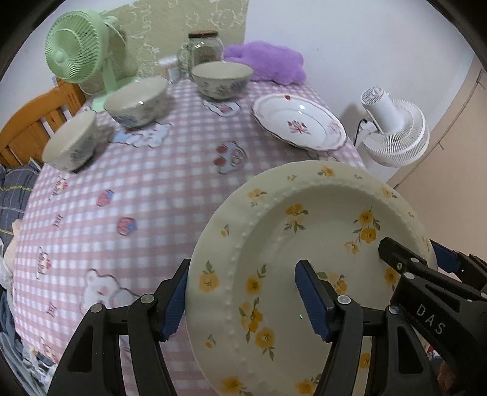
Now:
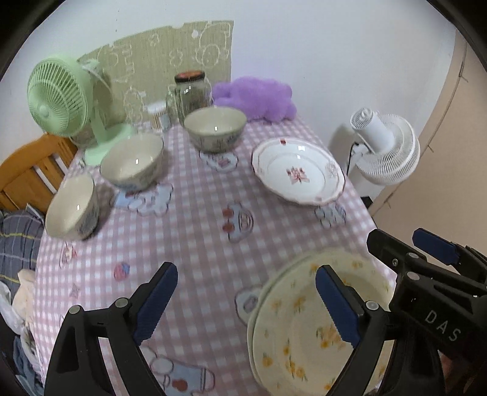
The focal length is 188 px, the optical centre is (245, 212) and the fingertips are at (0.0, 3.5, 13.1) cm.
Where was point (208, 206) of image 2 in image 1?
[203, 143]
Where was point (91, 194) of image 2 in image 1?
[91, 123]
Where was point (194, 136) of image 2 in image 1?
[199, 81]
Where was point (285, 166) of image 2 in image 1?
[287, 118]
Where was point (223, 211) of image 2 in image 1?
[217, 147]
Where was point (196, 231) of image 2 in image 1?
[186, 163]
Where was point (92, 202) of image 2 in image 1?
[90, 131]
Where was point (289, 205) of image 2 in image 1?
[285, 149]
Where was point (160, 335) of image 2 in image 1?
[128, 264]
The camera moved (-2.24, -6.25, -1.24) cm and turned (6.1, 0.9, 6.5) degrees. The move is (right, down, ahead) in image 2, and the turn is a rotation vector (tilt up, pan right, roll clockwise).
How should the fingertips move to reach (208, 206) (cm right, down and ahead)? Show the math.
In image 1: (203, 143)
Lens distortion: too large to triangulate
Depth: about 29.7 cm
Right of the camera: about -5.9 cm
Down from the camera: about -1.1 cm
Offset = (right, down, depth) - fingertips = (-5.9, -1.1, 29.7) - (0.0, 3.5, 13.1) = (-5.9, -4.6, 16.6) cm
Between the fingers? no
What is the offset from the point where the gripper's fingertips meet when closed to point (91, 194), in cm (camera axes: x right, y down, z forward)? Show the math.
In image 1: (91, 123)
Lens distortion: too large to triangulate
Depth: about 21.0 cm
Right of the camera: about -23.0 cm
Down from the camera: about -2.8 cm
Offset = (right, down, depth) - fingertips = (-23.0, -2.8, 21.0) - (0.0, 3.5, 13.1) = (-23.0, -6.3, 7.9) cm
Between the fingers? no
